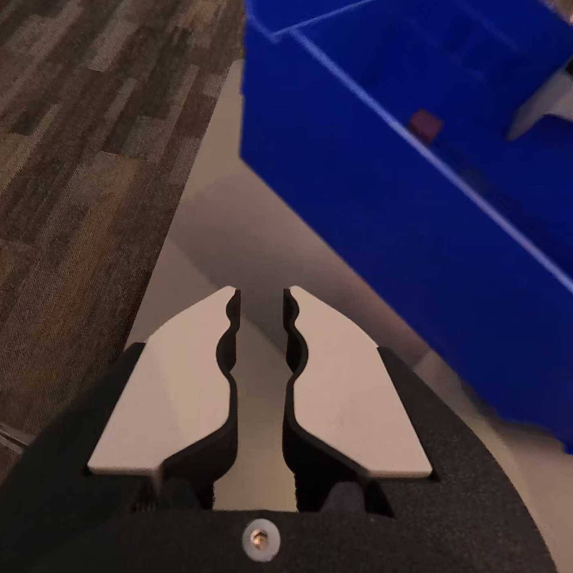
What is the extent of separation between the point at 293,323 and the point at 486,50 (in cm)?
30.5

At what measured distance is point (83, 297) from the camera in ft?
3.493

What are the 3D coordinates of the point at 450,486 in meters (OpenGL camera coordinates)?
(0.030, -0.038, -0.061)

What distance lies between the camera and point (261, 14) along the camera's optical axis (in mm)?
182

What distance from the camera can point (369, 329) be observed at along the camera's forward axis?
395mm

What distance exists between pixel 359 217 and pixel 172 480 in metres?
0.173

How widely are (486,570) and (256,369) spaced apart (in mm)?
310

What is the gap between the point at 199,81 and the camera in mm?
1687

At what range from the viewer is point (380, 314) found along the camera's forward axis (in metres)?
0.406

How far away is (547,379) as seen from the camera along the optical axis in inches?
6.73

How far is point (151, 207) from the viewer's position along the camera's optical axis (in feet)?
4.208

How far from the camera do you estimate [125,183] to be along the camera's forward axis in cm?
131.8

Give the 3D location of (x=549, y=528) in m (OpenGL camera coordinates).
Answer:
(0.259, -0.244, -0.327)

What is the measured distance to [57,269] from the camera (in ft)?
3.592

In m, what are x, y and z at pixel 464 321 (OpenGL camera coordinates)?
(0.096, -0.021, -0.187)
